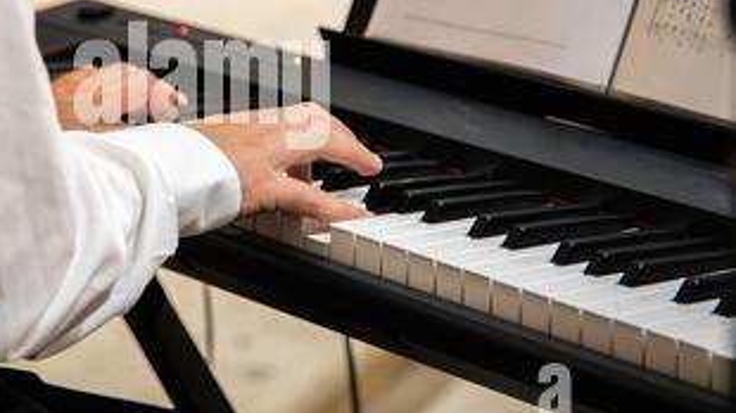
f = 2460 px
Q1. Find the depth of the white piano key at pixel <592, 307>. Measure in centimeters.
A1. 164.3

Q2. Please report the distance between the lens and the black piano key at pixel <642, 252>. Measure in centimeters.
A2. 172.5

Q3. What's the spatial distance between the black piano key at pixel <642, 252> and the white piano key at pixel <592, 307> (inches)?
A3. 3.9

